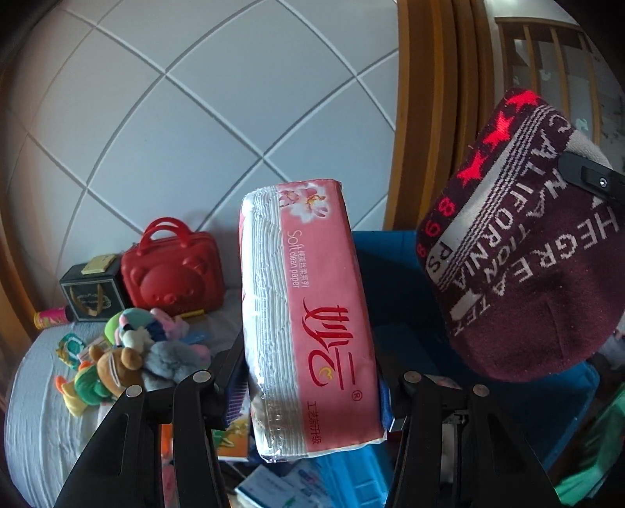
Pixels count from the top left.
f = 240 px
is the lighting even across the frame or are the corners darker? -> It's uneven, with the corners noticeably darker than the middle.
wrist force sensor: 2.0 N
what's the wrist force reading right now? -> The wrist force sensor reads 2.0 N.
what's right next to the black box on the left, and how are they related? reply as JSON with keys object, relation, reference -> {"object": "red bear-faced case", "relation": "next to", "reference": "black box"}
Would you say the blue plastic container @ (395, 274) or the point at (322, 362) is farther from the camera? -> The blue plastic container @ (395, 274).
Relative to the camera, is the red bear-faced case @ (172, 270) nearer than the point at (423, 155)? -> Yes.
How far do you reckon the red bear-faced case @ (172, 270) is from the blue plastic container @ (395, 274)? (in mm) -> 591 mm.
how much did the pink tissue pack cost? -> can't tell from the photo
